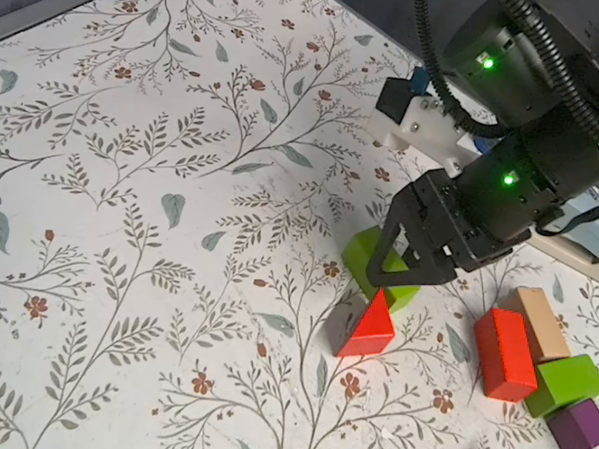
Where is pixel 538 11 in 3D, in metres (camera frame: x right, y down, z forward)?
(0.132, -0.111, 0.304)

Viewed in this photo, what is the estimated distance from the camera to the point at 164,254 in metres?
0.434

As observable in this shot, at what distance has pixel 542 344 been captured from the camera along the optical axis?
0.471 meters

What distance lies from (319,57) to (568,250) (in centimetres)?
32.4

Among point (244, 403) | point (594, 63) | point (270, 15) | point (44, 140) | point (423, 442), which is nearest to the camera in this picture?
point (594, 63)

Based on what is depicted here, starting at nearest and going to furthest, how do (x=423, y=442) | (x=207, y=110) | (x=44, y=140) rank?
(x=423, y=442) → (x=44, y=140) → (x=207, y=110)

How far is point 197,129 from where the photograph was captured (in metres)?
0.513

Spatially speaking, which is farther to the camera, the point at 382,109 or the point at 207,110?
the point at 207,110

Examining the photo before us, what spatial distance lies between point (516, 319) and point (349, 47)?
35.1cm

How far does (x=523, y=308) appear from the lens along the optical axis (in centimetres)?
48.7

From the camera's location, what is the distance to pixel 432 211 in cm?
39.6

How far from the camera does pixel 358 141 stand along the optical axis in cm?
57.8

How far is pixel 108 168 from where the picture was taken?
18.05 inches

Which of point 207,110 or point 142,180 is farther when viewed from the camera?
point 207,110

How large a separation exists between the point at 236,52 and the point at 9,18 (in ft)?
0.672

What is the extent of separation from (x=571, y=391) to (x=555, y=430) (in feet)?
0.103

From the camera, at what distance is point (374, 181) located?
0.553 metres

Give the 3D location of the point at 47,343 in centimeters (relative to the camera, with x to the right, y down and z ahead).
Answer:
(-15.2, 6.5, 37.4)

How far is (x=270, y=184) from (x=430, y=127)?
150 mm

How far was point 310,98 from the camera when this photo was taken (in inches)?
23.31

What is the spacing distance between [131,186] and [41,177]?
0.204ft

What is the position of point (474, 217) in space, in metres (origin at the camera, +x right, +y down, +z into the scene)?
(0.120, -0.006, 0.392)
